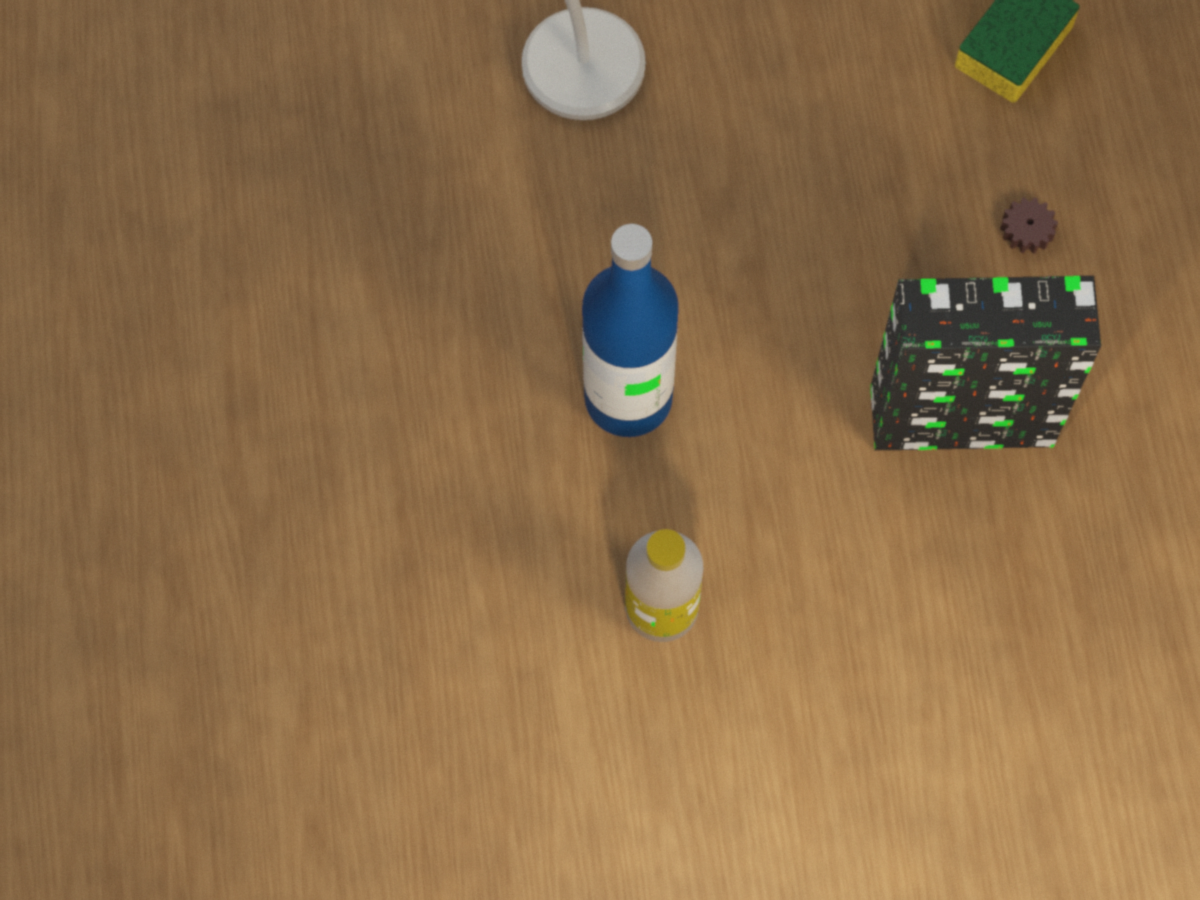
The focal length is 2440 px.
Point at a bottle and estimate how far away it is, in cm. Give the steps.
Location: (663, 585)
Opposite edges: (626, 584), (700, 586)
Apparent span = sqrt((700 - 626)^2 + (586 - 584)^2) = 74 px
Real span ≈ 5.8 cm
Distance from the camera = focal length * real span / apparent span = 2440 * 5.8 / 74 = 191.2 cm
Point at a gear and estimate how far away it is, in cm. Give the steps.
Location: (1028, 225)
Opposite edges: (1004, 214), (1053, 236)
Apparent span = sqrt((1053 - 1004)^2 + (236 - 214)^2) = 54 px
Real span ≈ 4.7 cm
Distance from the camera = focal length * real span / apparent span = 2440 * 4.7 / 54 = 212.4 cm
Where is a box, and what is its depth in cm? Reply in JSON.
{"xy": [983, 361], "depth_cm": 189.4}
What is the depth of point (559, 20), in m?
2.203
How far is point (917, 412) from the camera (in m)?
1.991
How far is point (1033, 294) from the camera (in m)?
1.884
